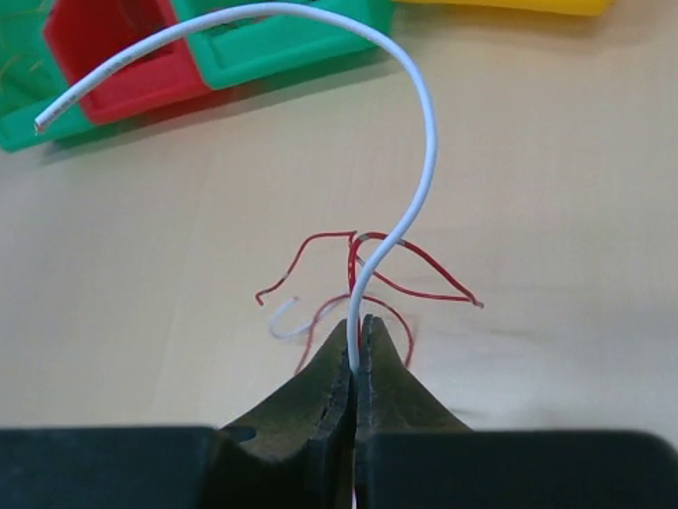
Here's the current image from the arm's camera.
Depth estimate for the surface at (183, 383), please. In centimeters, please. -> 30.7
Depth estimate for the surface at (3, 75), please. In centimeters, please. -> 47.5
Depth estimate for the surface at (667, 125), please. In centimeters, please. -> 21.2
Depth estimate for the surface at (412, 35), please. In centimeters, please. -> 31.0
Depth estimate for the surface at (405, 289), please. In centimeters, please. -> 25.2
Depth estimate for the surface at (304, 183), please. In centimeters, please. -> 31.3
